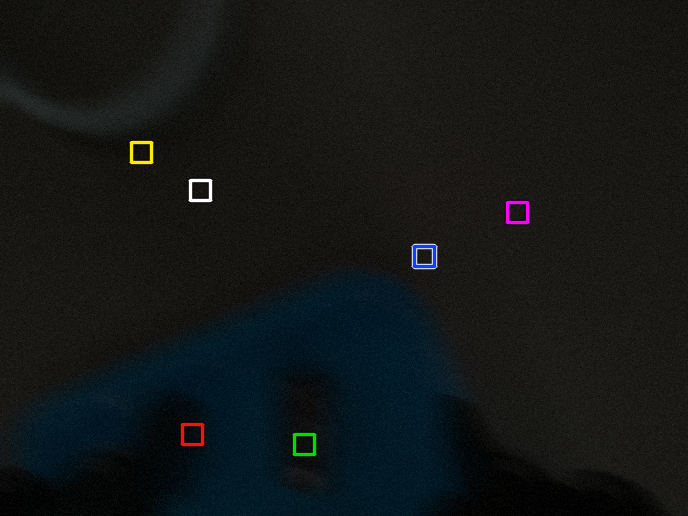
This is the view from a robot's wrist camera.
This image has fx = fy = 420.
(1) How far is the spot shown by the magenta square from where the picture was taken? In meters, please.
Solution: 0.221
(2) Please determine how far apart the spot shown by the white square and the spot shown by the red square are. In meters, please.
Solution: 0.147
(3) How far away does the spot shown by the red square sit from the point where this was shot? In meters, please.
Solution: 0.146
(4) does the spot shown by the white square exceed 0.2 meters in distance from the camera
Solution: Yes.
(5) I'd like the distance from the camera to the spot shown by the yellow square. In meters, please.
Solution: 0.250
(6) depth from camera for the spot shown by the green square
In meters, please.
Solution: 0.216
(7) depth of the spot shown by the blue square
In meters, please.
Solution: 0.230
